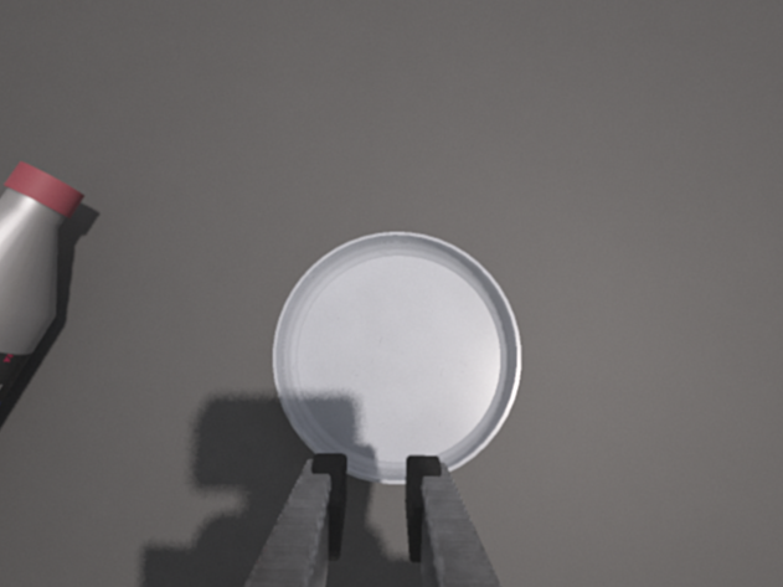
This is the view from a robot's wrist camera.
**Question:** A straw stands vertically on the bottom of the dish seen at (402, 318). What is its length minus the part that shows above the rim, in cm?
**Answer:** approximately 1.5 cm

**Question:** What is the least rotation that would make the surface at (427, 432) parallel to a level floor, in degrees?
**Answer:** approximately 0°

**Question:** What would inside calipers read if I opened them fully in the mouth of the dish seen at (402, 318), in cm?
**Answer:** approximately 10.2 cm

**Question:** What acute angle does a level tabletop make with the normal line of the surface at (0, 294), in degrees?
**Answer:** approximately 25°

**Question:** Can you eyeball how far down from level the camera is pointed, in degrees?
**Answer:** approximately 76°

